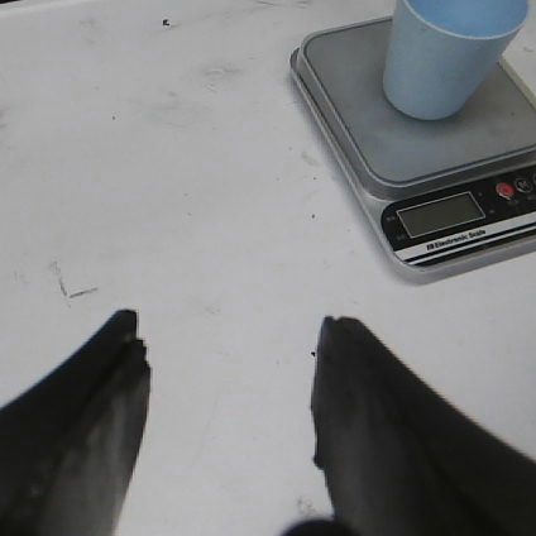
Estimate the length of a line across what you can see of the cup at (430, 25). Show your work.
Physical size ≈ 7.0 cm
Endpoints: (397, 2), (492, 68)
Size in the image = √((492 − 397)² + (68 − 2)²) = 116 px
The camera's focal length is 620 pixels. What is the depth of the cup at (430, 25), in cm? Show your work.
Distance from the camera = focal length × physical size / size in the image = 620 × 7.0 / 116 = 37.4 cm
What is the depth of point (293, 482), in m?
0.325
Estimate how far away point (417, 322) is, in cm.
37.7
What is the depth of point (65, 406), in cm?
8.3
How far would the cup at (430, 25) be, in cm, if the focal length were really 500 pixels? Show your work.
Distance from the camera = focal length × physical size / size in the image = 500 × 7.0 / 116 = 30.2 cm
